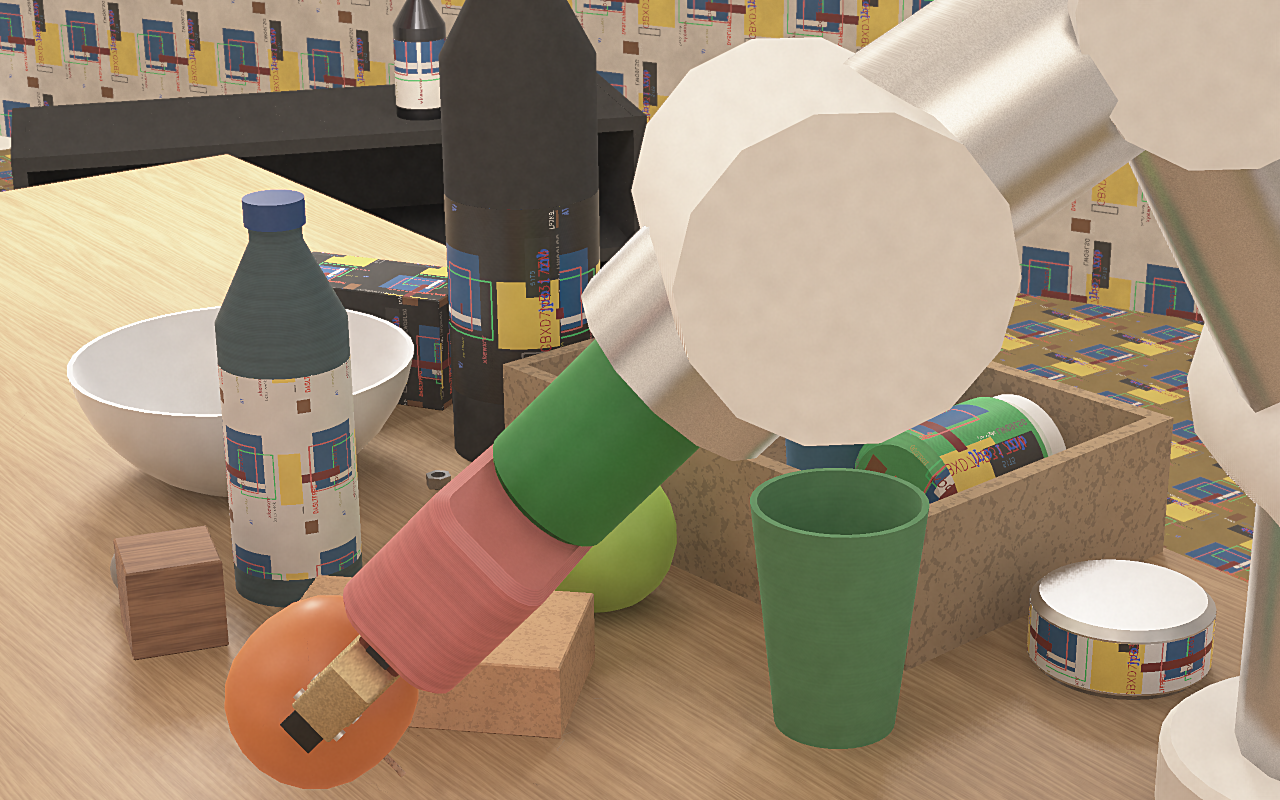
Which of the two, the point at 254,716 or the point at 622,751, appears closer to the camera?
the point at 254,716

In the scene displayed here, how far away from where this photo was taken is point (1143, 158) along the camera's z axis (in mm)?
784

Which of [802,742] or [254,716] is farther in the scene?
[802,742]

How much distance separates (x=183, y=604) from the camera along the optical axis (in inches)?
41.34

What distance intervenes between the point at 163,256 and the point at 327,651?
93.5 centimetres

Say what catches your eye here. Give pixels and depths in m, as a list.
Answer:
- cup (837,599): 0.932 m
- nut (437,479): 1.244 m

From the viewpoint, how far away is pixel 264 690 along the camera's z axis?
2.641 ft

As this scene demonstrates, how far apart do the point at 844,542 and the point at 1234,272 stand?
0.211m

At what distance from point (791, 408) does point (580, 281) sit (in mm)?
562

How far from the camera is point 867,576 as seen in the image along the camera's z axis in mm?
928

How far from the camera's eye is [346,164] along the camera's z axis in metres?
3.022

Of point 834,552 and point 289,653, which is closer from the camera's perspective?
point 289,653

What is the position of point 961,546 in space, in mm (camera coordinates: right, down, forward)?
(151, 69, 1038)

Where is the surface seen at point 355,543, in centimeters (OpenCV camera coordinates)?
(-14.4, 7.3, 111.8)

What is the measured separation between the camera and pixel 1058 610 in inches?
39.90

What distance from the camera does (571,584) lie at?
106.3 cm

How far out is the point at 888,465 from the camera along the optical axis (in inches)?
44.07

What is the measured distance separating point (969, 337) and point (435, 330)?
0.691 meters
